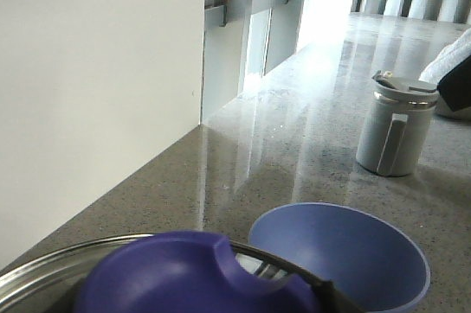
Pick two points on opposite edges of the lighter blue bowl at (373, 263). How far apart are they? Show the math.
Real size ≈ 14.7 cm
Edges: (278, 207), (422, 297)
Size in the image = sqrt((422 - 278)^2 + (297 - 207)^2) = 170 px
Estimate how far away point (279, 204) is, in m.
0.547
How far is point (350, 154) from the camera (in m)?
0.689
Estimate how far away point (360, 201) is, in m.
0.564
